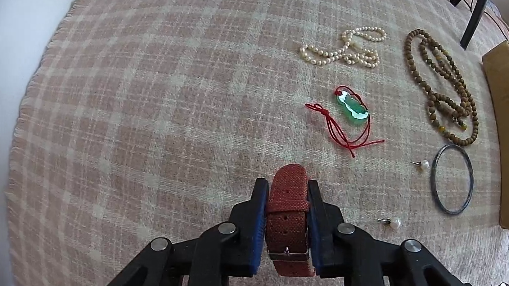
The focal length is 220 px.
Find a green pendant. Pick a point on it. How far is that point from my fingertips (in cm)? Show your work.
Where the fingertips would meet: pixel (284, 187), depth ≈ 13.1 cm
Green pendant: pixel (358, 114), depth ≈ 17.2 cm
Forward = object depth − fingertip depth = 17.2 − 13.1 = 4.1 cm
Right of the fingertips ≈ 6.0 cm
Down from the fingertips ≈ -4.7 cm
Total distance = √(forward² + right² + down²) = √(4.1² + 6.0² + (-4.7)²) = 8.7 cm
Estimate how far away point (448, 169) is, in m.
0.168
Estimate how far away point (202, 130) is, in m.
0.151
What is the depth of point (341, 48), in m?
0.191
